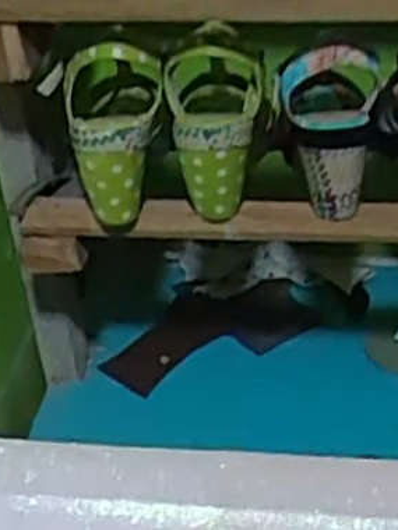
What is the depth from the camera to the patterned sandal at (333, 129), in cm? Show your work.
Opposite edges: (348, 42), (317, 216)
Physical size across the view ≈ 14.2 cm
Size in pixels = √((348 − 317)² + (216 − 42)²) = 177 px
Focal length ≈ 980 px
Depth = focal length × physical size ÷ size in pixels = 980 × 14.2 ÷ 177 = 78.6 cm
